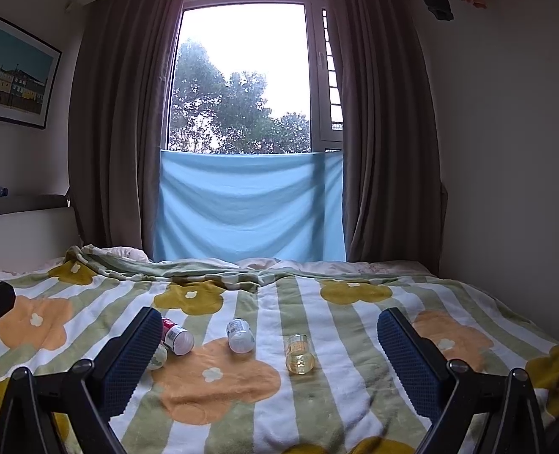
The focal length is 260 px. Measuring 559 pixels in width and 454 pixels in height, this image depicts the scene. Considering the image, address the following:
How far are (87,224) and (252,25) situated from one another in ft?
5.160

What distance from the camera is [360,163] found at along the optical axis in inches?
49.37

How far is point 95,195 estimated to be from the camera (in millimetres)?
1154

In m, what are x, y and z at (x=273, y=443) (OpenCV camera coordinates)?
(-0.005, 0.316, 0.283)

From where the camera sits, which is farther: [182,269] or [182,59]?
[182,59]

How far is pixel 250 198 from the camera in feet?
4.589

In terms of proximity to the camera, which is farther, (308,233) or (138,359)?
(308,233)

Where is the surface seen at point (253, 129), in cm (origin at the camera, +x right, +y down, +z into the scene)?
(-14.5, -55.4, 139.9)

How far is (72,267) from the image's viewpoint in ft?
2.623

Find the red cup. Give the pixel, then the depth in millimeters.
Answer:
(178, 335), 507 millimeters

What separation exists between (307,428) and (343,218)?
3.759ft

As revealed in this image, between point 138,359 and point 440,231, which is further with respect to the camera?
point 440,231

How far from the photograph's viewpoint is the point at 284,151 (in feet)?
4.698

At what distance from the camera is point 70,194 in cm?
111.4

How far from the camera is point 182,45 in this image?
1275 mm

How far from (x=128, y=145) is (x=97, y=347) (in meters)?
0.991

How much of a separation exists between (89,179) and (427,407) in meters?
1.553

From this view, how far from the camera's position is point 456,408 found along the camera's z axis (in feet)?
0.157

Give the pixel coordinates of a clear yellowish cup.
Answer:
(299, 353)
